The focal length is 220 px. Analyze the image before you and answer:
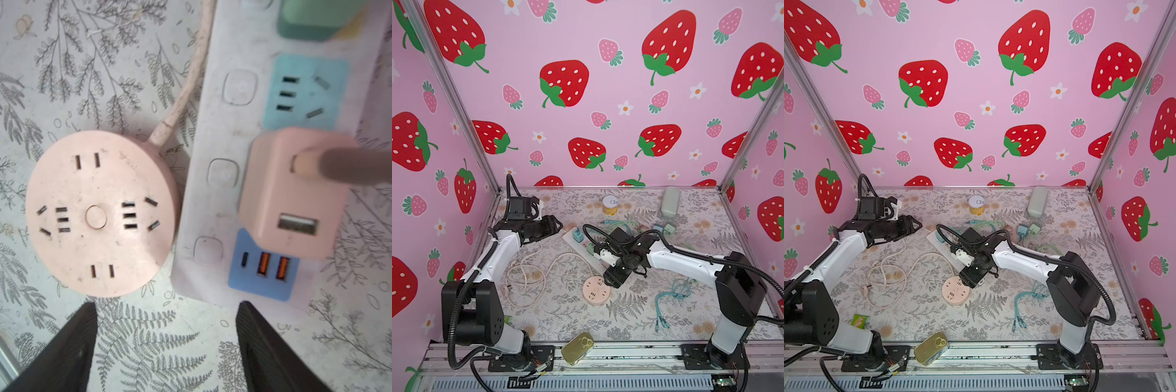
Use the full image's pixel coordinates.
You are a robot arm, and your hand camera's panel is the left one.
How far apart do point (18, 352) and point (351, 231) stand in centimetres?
28.4

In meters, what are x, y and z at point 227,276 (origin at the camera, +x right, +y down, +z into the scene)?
(0.017, 0.043, 0.131)

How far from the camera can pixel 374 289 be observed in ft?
0.524

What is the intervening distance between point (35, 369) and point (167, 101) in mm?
141

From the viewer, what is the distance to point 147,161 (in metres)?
0.124

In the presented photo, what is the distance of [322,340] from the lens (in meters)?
0.167

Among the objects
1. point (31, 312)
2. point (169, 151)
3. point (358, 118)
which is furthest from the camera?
point (31, 312)

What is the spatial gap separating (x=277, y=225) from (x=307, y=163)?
0.021m

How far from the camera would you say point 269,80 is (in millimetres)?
115

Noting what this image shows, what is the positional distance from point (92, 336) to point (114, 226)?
5.8cm

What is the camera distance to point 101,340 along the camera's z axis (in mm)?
176

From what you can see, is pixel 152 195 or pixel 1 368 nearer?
pixel 152 195

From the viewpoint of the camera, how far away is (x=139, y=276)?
0.134m

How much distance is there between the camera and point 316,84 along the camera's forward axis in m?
0.114

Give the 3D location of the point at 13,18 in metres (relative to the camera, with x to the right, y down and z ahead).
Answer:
(-0.134, -0.122, 0.141)

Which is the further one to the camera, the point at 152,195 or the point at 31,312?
the point at 31,312

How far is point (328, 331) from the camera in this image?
0.166 meters
